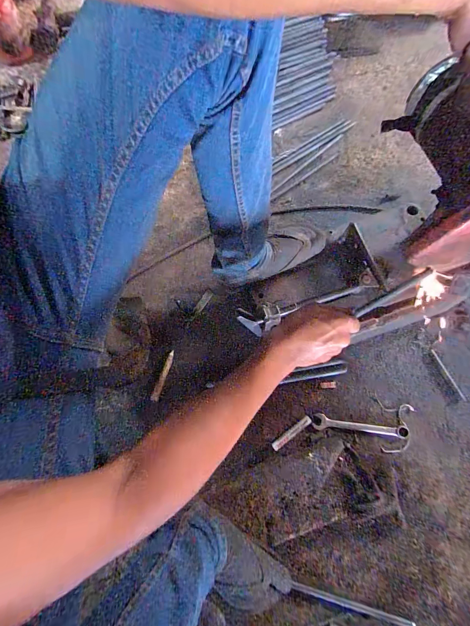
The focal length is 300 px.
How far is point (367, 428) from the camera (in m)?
0.62
